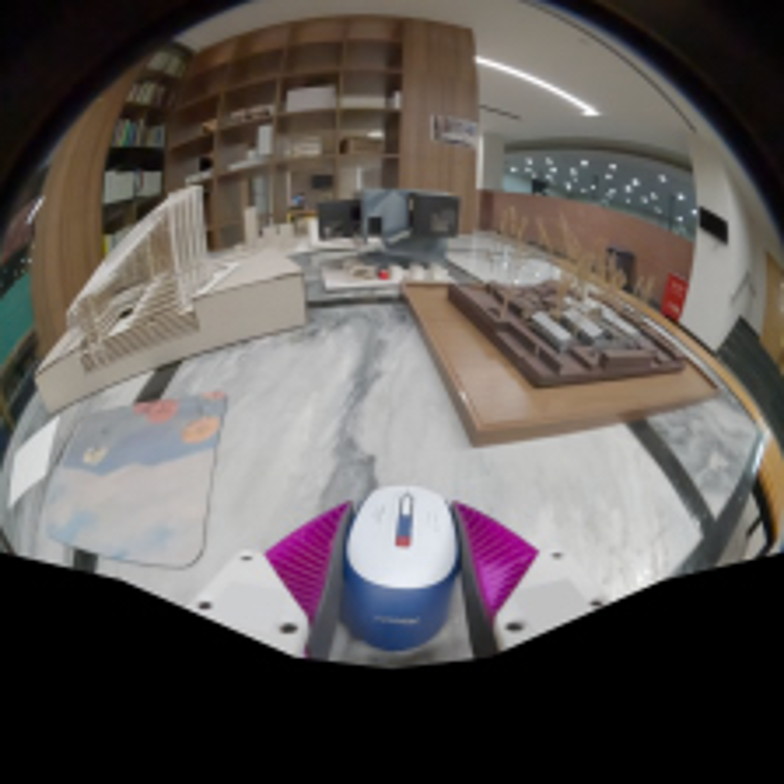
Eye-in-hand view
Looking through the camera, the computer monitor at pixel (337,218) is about 0.608 meters away.
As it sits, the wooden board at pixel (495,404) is 0.021 meters tall.
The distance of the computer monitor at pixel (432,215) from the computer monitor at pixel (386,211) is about 0.102 meters.
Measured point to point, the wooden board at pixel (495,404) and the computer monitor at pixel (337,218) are 0.563 meters apart.
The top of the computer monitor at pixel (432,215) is 0.195 meters above the table.
